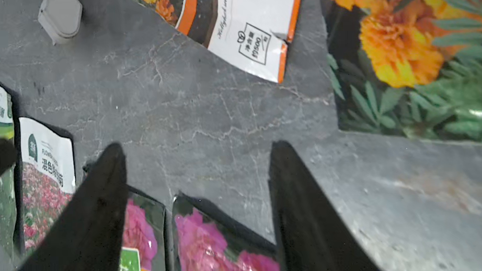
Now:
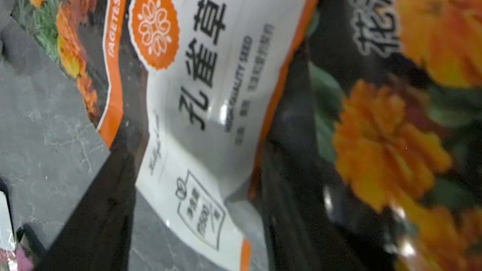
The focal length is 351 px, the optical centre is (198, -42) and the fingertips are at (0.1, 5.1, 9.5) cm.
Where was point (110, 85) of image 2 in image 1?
out of view
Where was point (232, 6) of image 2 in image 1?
out of view
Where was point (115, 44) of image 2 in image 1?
out of view
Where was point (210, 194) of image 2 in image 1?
[261, 29]
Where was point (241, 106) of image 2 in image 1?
out of view
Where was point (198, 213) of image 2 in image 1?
[253, 44]
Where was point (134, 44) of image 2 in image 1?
out of view
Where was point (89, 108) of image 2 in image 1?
[167, 19]
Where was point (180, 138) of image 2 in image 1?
[242, 3]
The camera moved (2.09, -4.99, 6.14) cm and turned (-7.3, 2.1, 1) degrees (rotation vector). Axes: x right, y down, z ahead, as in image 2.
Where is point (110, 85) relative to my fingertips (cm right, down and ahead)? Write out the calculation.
Match in image 1: out of view, so can't triangulate
Estimated depth: about 12.6 cm
Right of the camera: about -3.2 cm
Down from the camera: about 4.3 cm
Offset = (right, down, depth) - fingertips = (-3.2, 4.3, 12.6) - (0.1, 5.1, 9.5) = (-3.3, -0.8, 3.1) cm
If I closed now, would that point be between the fingertips? no
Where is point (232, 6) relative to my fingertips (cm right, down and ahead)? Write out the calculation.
Match in image 1: out of view, so can't triangulate
Estimated depth: about 8.4 cm
Right of the camera = (x - centre x) * depth / focal length = (232 - 198) * 8.4 / 351 = 0.8 cm
Down from the camera = (y - centre y) * depth / focal length = (6 - (-42)) * 8.4 / 351 = 1.1 cm
Offset = (right, down, depth) - fingertips = (0.8, 1.1, 8.4) - (0.1, 5.1, 9.5) = (0.7, -4.0, -1.1) cm
If I closed now, would that point be between the fingertips? no
